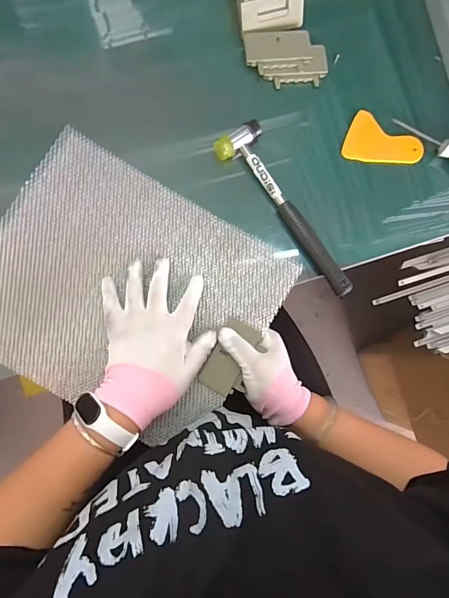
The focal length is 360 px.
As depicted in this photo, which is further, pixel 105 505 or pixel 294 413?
pixel 294 413

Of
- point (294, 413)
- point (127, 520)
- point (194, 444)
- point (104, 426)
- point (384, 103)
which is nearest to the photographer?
point (127, 520)

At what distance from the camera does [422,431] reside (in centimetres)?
72.6

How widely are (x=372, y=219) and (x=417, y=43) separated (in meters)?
0.29

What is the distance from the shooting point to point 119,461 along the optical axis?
1.221 feet

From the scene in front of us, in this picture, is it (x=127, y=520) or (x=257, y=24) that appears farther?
(x=257, y=24)

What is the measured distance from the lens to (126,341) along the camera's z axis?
39.8 centimetres

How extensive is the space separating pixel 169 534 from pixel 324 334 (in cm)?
104.5

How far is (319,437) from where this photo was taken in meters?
0.40

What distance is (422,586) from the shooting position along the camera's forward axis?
0.673 feet

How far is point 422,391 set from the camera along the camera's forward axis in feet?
2.36

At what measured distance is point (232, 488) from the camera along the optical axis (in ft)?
0.96

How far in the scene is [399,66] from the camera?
0.58m

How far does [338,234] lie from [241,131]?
0.49m

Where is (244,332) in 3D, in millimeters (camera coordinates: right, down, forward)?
(24, 40, 429)

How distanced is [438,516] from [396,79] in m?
0.63

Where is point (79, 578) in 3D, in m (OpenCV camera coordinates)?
(-0.091, 0.176, 0.228)

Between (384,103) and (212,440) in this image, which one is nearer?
(212,440)

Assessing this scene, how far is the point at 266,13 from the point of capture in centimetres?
46.1

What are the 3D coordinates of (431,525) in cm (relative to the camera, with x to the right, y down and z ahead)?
(13.8, 15.1, 24.1)

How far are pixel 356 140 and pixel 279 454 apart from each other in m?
0.40

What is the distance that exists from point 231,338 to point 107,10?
3.452 ft

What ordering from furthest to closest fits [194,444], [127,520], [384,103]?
[384,103], [194,444], [127,520]
